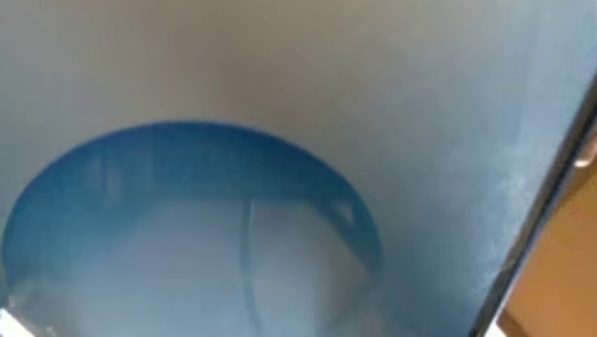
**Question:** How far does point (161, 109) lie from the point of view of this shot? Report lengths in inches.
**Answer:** Around 2.3 inches.

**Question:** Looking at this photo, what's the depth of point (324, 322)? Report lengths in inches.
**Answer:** Around 3.0 inches.

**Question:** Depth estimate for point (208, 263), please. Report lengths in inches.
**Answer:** Around 2.8 inches.

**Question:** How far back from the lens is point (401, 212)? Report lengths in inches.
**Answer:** Around 2.7 inches.

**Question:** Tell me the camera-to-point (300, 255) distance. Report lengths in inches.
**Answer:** Around 2.8 inches.

